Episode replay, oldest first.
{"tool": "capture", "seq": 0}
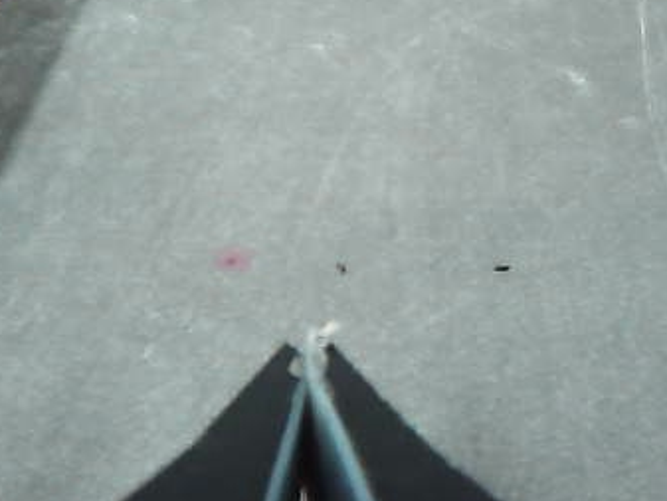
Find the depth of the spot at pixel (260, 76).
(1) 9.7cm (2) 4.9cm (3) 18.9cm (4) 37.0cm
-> (4) 37.0cm
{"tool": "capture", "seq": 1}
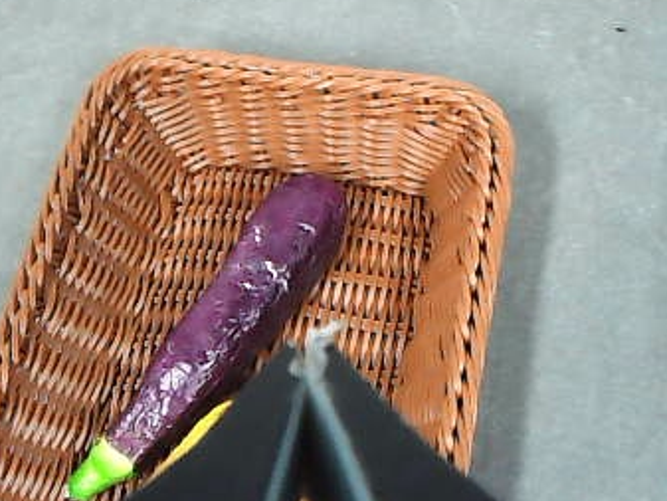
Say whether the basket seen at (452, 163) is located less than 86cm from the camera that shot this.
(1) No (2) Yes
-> (2) Yes
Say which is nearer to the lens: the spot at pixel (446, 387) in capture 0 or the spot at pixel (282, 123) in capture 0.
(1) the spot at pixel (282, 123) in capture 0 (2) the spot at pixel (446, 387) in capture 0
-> (2) the spot at pixel (446, 387) in capture 0
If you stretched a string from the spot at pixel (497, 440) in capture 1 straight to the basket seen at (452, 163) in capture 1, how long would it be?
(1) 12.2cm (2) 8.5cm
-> (1) 12.2cm
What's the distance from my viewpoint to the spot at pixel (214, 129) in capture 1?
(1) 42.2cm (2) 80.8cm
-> (1) 42.2cm
